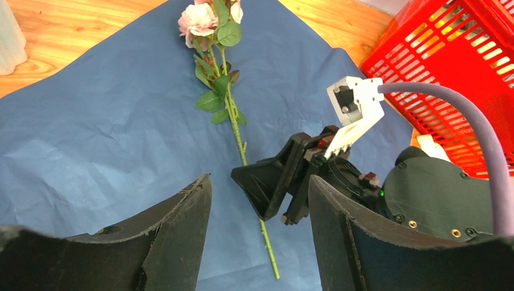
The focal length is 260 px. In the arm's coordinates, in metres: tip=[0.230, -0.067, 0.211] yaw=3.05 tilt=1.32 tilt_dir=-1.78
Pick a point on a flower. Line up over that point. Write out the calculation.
Flower: at (199, 19)
Where the gripper would land: (191, 221)
Gap right in the picture ≈ -0.029 m (measured parallel to the ground, though from here the point appears right of the landing spot)
Gap up in the picture ≈ 0.268 m
Picture right, in the arm's axes = (cos(yaw), sin(yaw)) = (cos(3.05), sin(3.05)) = (-0.996, 0.091)
Picture up, in the arm's axes = (-sin(yaw), cos(yaw)) = (-0.091, -0.996)
Move = gap right × picture right + gap up × picture up = -0.029 × (-0.996, 0.091) + 0.268 × (-0.091, -0.996) = (0.004, -0.270) m
Target = tip + move = (0.230, -0.067) + (0.004, -0.270) = (0.234, -0.337) m
Distance to move = √(0.004² + (-0.270)²) = 0.270 m
Lined up before moving (within 0.02 m)? 0.270 ≥ 0.02, so no
